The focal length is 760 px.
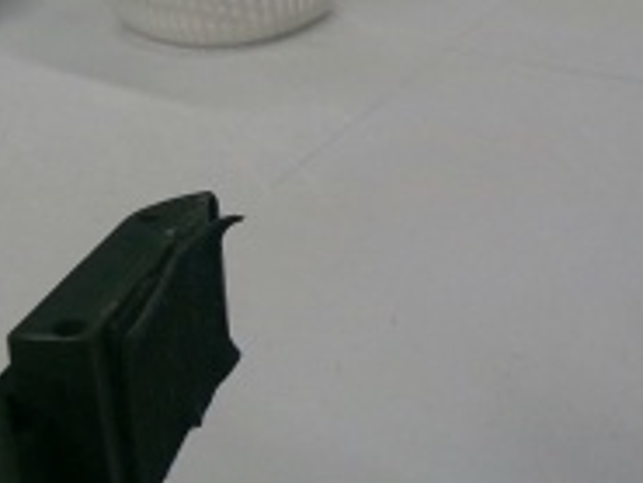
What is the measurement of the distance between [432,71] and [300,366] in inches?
7.26

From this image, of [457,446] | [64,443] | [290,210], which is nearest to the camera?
[64,443]

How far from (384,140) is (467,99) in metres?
0.048

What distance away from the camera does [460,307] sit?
0.213 meters

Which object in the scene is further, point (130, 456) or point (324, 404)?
point (324, 404)

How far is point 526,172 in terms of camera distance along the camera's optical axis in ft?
0.867

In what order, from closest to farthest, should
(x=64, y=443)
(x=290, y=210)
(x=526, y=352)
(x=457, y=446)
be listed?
(x=64, y=443), (x=457, y=446), (x=526, y=352), (x=290, y=210)

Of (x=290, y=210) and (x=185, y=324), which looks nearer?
(x=185, y=324)

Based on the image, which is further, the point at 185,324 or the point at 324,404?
the point at 324,404

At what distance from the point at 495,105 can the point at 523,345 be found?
5.45 inches

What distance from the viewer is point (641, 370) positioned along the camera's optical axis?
7.30 inches

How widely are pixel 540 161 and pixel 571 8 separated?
0.157 meters

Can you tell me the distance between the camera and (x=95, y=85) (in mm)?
368

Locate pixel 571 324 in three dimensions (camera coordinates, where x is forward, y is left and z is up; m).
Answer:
(0.201, -0.069, -0.023)

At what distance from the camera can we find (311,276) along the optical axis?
0.766 feet

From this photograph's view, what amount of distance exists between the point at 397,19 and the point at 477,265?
0.211 metres

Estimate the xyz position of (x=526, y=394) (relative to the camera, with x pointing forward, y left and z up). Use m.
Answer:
(0.185, -0.051, -0.038)

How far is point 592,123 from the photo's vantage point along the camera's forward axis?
287 millimetres

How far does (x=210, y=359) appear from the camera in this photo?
0.307ft

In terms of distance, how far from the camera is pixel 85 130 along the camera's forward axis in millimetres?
331

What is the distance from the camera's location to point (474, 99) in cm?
31.5

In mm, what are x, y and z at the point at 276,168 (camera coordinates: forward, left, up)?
(288, 16, 28)

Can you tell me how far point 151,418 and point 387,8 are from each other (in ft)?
1.205
